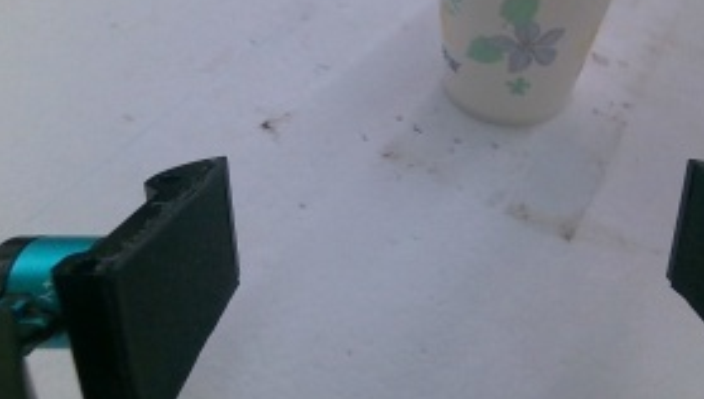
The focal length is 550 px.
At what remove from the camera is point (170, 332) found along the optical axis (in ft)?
0.26

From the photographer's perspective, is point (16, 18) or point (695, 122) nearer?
point (695, 122)

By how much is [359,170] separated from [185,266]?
4.81 inches

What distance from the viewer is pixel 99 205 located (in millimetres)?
201

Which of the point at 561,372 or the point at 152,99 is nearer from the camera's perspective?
the point at 561,372

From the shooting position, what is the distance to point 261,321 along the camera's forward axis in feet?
0.55

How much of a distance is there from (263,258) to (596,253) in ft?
0.35

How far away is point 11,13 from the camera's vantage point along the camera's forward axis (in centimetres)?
28.8

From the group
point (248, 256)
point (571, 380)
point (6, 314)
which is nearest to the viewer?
point (6, 314)

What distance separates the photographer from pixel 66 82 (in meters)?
0.25

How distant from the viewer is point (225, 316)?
0.17 m

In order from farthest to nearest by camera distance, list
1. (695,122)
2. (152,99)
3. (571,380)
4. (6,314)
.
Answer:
(152,99), (695,122), (571,380), (6,314)

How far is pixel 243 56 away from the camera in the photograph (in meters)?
0.25

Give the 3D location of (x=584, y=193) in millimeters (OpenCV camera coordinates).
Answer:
(82, -2, 187)

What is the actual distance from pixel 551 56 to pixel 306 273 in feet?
0.36

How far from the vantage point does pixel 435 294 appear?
0.549 feet

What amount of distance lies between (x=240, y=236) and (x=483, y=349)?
0.09m

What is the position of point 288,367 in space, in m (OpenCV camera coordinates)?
(-0.017, 0.047, 0.157)

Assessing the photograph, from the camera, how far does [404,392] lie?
0.491 ft

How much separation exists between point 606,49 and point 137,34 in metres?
0.22

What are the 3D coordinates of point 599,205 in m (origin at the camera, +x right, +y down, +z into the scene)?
(0.086, 0.002, 0.183)

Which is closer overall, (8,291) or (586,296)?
(8,291)

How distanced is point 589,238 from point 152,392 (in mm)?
145
